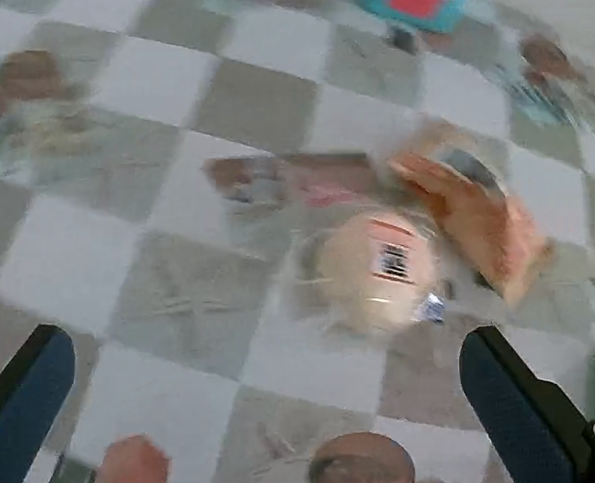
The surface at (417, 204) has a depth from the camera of 10.5 inches.
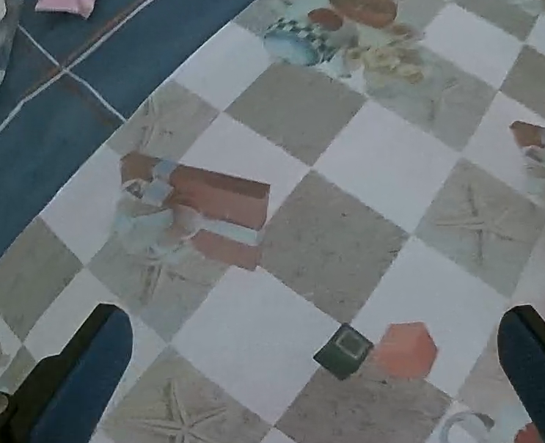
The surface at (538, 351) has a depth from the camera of 3.3 inches.
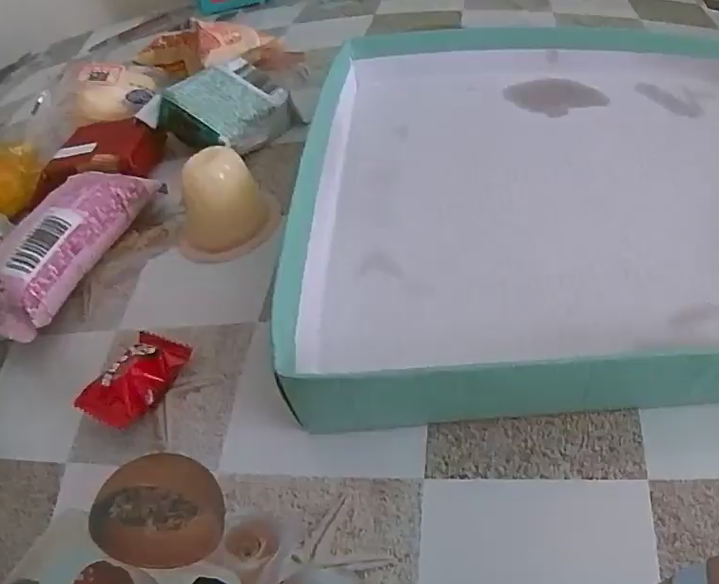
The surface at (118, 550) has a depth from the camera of 6.5 inches.
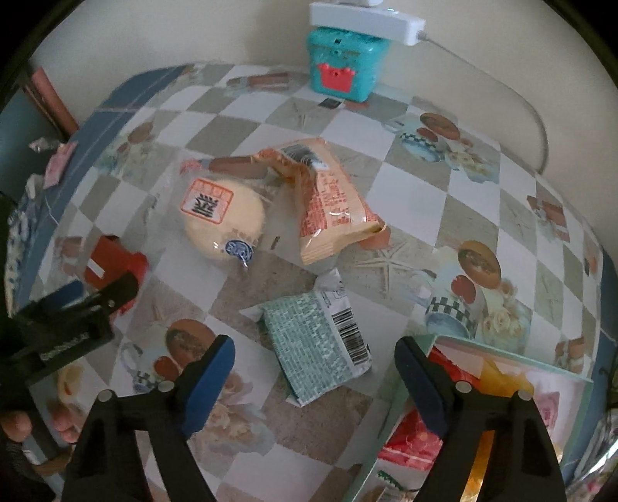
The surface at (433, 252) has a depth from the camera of 6.8 inches.
